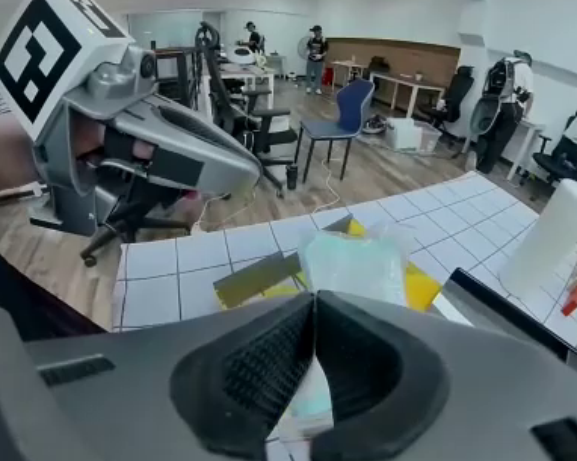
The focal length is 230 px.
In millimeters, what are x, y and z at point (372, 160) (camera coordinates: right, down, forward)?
(873, -708, 2195)

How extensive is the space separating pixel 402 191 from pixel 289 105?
2.870 meters

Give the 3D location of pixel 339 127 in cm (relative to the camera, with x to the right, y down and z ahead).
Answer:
(40.9, -83.8, 171.1)

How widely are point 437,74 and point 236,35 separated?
14.913 ft

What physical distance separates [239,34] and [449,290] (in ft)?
20.377

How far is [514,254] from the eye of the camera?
0.247 metres

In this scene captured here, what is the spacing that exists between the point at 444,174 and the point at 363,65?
13.040ft

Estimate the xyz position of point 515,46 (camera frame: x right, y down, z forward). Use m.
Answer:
(2.833, -2.157, 1.403)

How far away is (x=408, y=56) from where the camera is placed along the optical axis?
3119 mm

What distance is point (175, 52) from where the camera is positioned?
54.53 inches

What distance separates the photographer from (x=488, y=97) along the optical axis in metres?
1.578

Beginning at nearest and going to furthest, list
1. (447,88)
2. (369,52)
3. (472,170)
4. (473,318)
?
(473,318) → (472,170) → (447,88) → (369,52)

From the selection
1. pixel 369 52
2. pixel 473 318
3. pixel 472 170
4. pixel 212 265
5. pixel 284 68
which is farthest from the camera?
pixel 284 68

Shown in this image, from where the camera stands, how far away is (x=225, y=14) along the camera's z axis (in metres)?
3.751

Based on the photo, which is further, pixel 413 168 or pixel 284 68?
pixel 284 68

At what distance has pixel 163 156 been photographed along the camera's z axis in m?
0.132

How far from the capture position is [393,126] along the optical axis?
2345 mm

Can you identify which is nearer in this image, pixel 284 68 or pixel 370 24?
pixel 370 24

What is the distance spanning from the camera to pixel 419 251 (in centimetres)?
32.4

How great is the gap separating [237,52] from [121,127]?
275.9cm

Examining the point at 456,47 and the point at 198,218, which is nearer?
the point at 198,218

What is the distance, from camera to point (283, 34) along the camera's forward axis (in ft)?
13.838

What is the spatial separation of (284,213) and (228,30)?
5.254 meters
